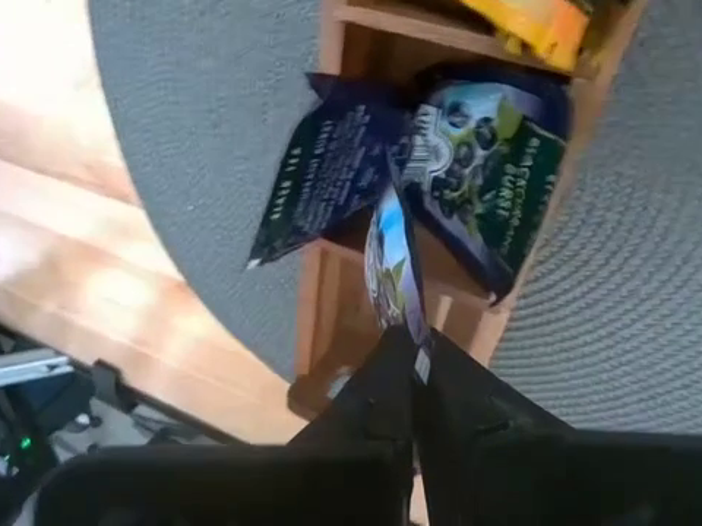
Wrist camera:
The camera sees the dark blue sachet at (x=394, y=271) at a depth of 10.8 centimeters.
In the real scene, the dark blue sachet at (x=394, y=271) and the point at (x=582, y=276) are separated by 11.7 centimeters, point to point.
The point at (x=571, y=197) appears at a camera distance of 17.6 centimeters.
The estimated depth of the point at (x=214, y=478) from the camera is 3.5 centimeters.
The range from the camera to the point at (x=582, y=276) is 18.9 centimeters.
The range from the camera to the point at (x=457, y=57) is 15.6 centimeters.
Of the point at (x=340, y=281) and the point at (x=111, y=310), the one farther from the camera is the point at (x=111, y=310).
